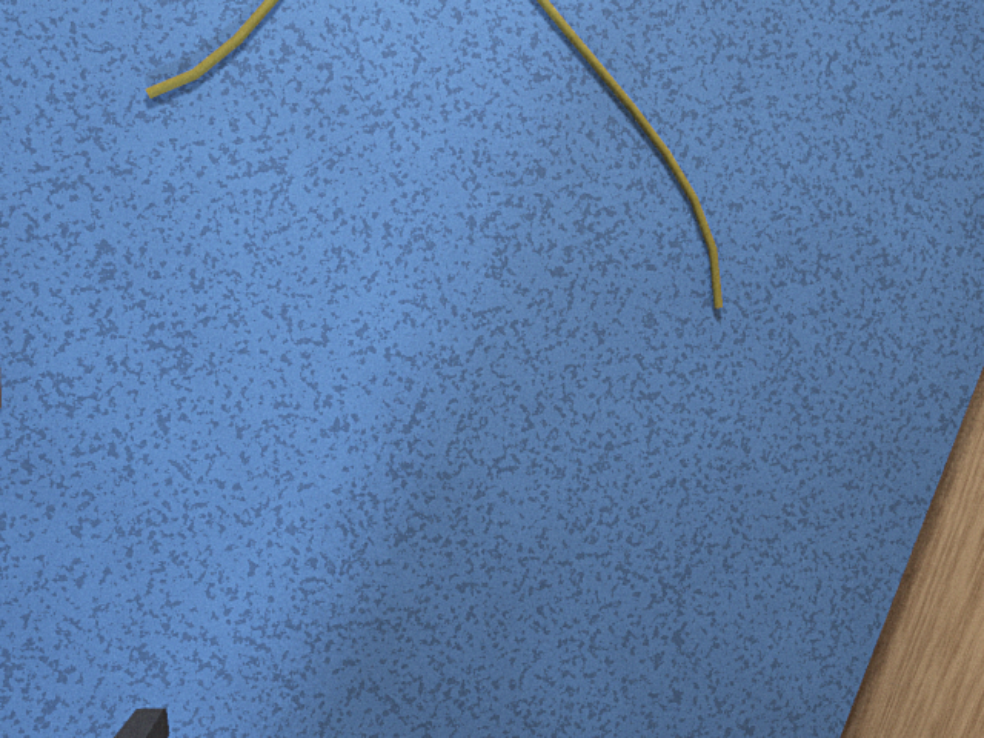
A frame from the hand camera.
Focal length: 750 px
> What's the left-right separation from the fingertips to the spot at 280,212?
About 3.9 inches to the left.
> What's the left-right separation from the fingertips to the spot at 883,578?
About 7.2 inches to the right.
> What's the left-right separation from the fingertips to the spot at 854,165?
About 6.5 inches to the right.
